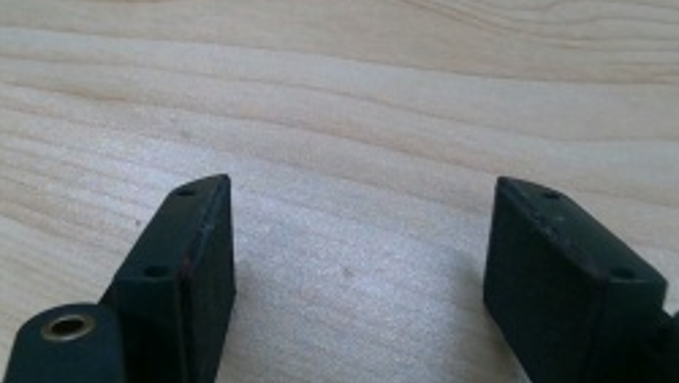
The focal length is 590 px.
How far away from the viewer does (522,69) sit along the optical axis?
0.139 m

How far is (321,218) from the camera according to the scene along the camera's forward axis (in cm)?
11.7

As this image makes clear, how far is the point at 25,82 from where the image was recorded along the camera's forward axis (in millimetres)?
131

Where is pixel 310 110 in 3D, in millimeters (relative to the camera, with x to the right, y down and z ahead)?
(-6, -18, 130)

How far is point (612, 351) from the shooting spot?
69 mm

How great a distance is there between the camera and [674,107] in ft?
0.443

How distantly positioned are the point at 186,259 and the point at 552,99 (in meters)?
0.097

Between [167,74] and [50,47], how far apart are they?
30 millimetres

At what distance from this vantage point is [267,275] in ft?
0.360

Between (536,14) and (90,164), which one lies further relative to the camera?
(536,14)

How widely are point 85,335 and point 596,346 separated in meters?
0.057

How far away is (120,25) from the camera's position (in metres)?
0.141

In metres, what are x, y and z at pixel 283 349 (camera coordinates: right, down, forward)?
(-0.010, 0.028, 0.103)

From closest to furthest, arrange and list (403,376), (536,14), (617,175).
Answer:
(403,376), (617,175), (536,14)

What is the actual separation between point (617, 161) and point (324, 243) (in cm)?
6.5

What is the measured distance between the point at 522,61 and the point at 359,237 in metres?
0.061

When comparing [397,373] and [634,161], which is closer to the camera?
[397,373]

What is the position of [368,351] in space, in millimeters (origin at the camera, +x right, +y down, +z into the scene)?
(5, 28, 104)

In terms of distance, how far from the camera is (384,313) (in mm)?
107

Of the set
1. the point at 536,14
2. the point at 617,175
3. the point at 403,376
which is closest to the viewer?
the point at 403,376

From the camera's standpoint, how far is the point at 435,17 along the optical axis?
146 millimetres

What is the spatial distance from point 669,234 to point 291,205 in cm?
7.5

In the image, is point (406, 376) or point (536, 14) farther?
point (536, 14)
